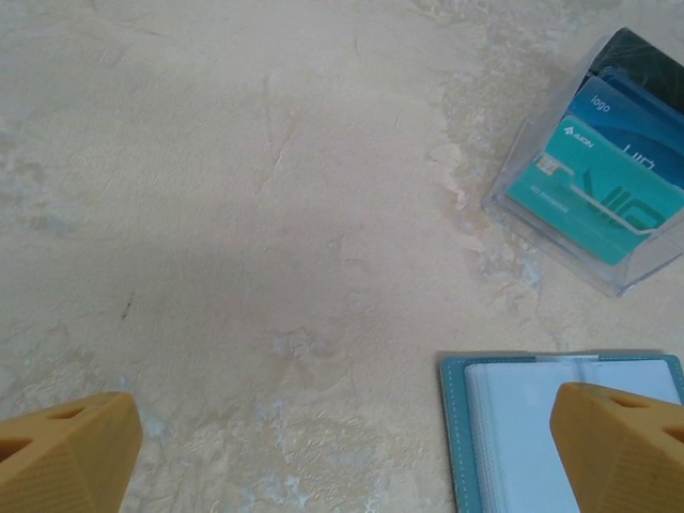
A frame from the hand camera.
<question>Which way should I jog the tool to line it up with the blue credit card at x=652, y=139, left or right?</question>
<answer>Right</answer>
<question>Does aligning the hand with the teal card at x=585, y=186 involve moving right? Write 1 for yes and 0 for no.</question>
<answer>1</answer>
<question>How far should I advance the hand so its fingertips are level with the blue credit card at x=652, y=139?</question>
<answer>Approximately 18.1 cm</answer>
<question>Up or down in the image to point at the blue credit card at x=652, y=139?</question>
<answer>Up</answer>
